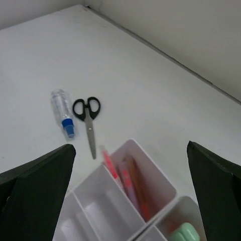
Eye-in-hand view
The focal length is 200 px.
(1) How far are you from the green highlighter located at 184,233? Measure from the fingertips. Give it in mm.
Solution: 130 millimetres.
